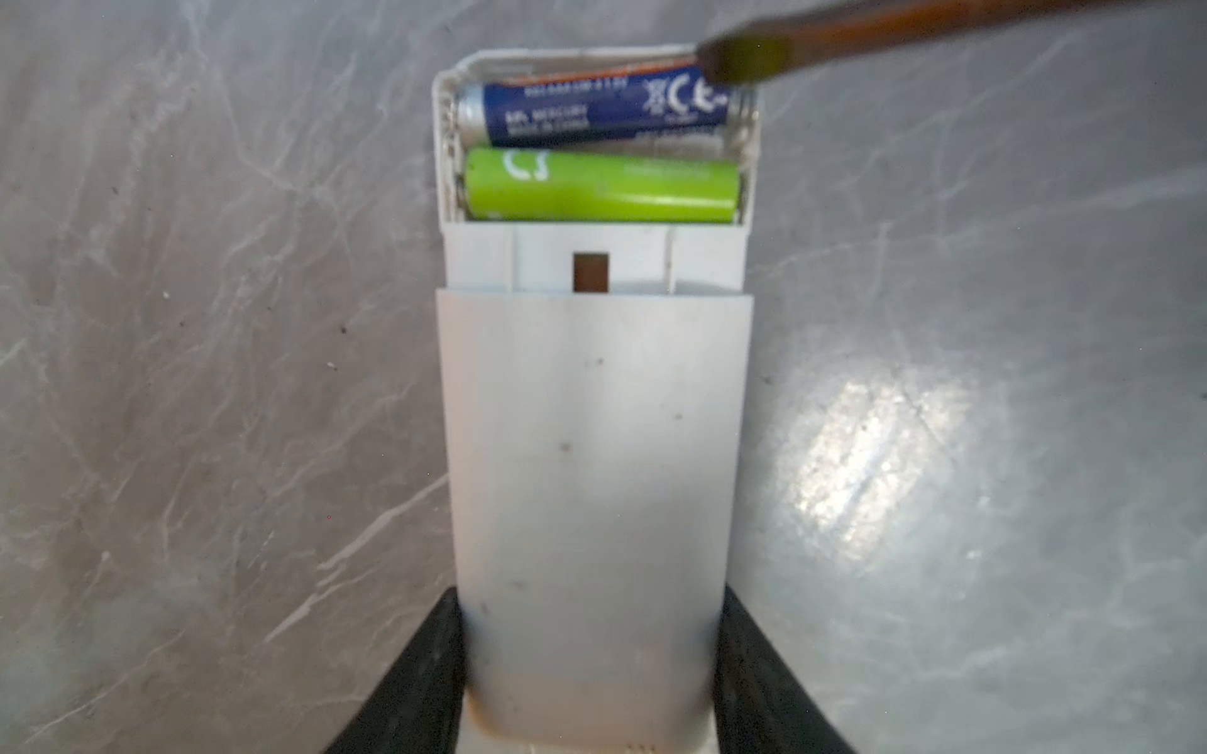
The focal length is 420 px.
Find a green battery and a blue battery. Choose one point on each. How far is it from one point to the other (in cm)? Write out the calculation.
Green battery: at (601, 186), depth ≈ 6.8 cm
Blue battery: at (588, 110), depth ≈ 6.7 cm
Offset across the image ≈ 1.1 cm
Depth offset = 6.8 - 6.7 = 0.1 cm
Distance = sqrt(offset across the image^2 + depth offset^2) = sqrt(1.1^2 + 0.1^2) = 1.1 cm
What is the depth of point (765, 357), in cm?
8.2
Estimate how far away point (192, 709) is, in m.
0.155
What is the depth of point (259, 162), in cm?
9.8
